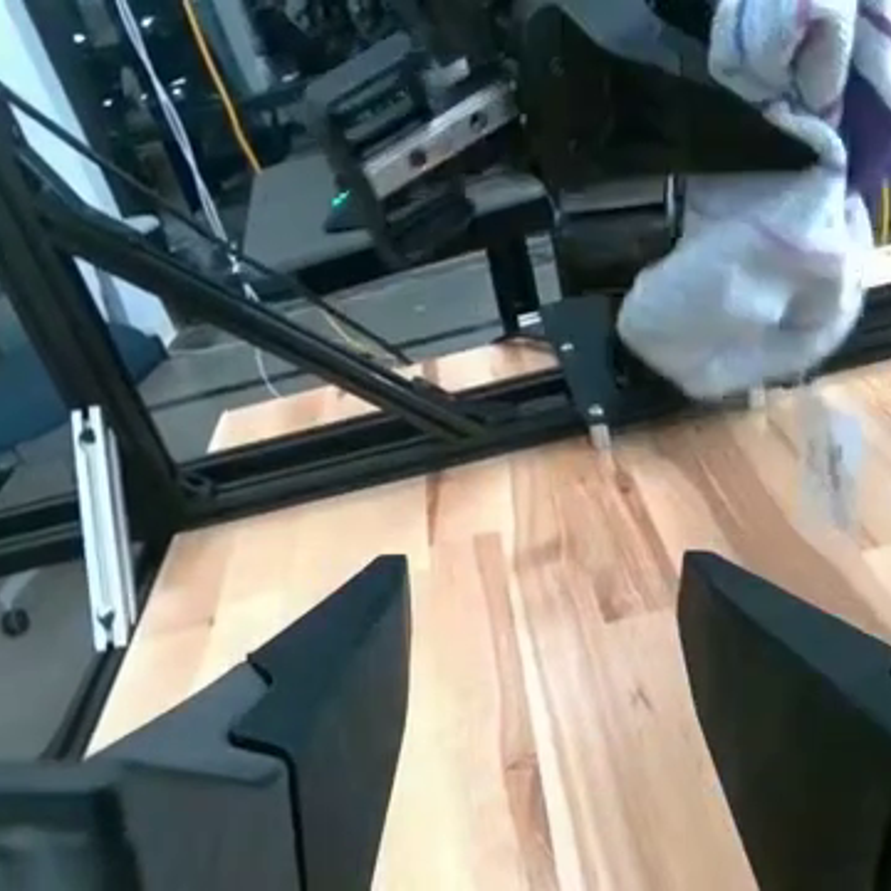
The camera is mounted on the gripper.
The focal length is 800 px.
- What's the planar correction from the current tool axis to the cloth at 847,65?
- right: 74 mm, up: 74 mm
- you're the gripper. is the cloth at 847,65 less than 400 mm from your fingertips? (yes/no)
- yes
